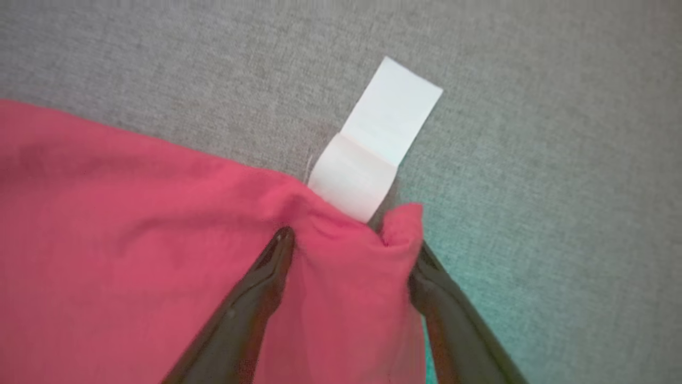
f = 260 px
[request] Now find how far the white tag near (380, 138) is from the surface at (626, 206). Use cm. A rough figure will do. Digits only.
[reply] 11
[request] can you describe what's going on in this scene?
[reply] a dark two-fingered gripper is at a piece of pinkish-red fabric, with a bit of the cloth bunched up between its fingers. a curled white strip that looks like a tag or a piece of paper is next to the edge of the fabric. everything is on a plain grey surface that looks like woven cloth.
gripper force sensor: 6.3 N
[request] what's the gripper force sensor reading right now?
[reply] the gripper force sensor reads 6.3 N.
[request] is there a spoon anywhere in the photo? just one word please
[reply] no
